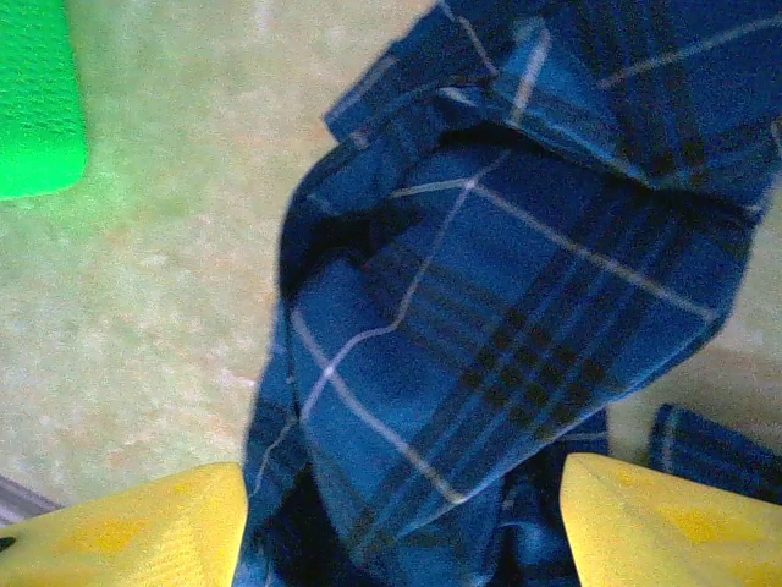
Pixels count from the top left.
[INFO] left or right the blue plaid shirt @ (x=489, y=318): right
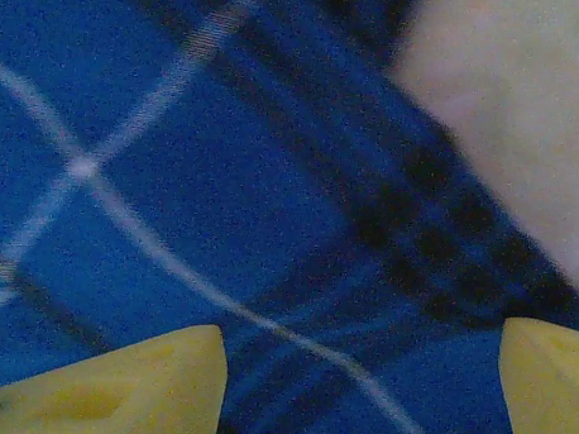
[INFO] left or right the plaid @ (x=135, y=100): left
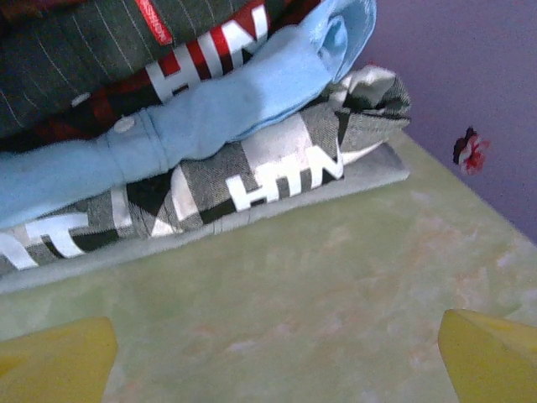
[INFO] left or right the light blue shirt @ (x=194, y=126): left
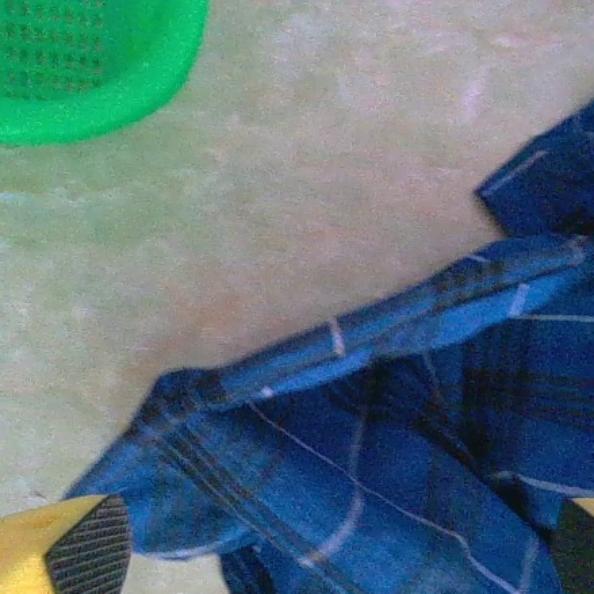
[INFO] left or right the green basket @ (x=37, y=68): left
